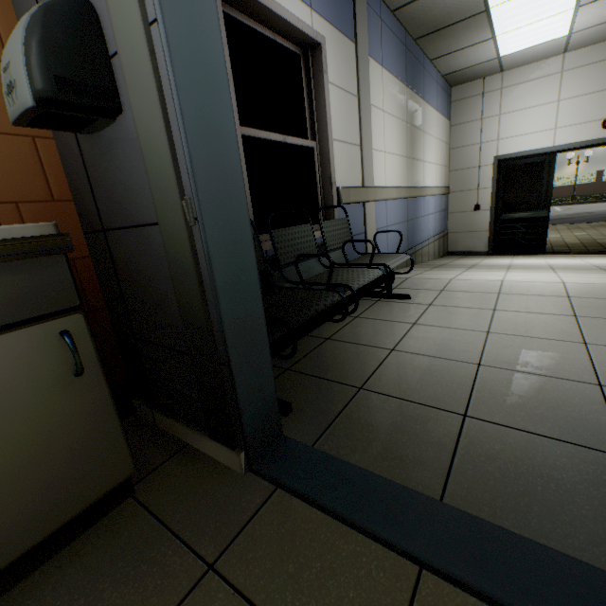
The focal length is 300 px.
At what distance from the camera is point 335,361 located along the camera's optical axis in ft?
6.40

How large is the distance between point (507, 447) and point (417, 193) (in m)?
5.04

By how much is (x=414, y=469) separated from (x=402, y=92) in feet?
17.1

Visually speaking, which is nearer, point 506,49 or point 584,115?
point 506,49

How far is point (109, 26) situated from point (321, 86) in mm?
2447

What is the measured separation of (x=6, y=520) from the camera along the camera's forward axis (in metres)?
0.82

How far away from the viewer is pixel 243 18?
2240 mm

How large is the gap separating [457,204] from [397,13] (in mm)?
4686

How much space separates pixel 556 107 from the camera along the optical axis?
6.14m

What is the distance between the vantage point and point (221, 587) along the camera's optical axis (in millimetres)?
814

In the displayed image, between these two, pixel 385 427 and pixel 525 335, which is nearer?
pixel 385 427

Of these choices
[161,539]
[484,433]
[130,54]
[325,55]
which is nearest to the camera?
[130,54]

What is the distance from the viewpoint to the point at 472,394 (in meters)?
1.48

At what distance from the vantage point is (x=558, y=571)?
74 cm

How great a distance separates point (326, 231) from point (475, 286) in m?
1.73

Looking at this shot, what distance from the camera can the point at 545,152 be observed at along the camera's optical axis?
6582mm

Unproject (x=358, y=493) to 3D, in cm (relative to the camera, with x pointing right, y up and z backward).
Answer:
(18, -63, -100)

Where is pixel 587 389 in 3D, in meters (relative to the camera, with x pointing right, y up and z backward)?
(1.33, -0.41, -1.42)

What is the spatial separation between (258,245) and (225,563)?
64.0 inches

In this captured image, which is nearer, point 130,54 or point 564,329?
point 130,54

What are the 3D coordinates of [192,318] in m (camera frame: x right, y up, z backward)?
(-0.38, -0.05, -1.05)

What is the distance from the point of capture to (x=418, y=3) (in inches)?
151

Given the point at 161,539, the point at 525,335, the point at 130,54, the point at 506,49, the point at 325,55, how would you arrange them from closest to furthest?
the point at 130,54, the point at 161,539, the point at 525,335, the point at 325,55, the point at 506,49
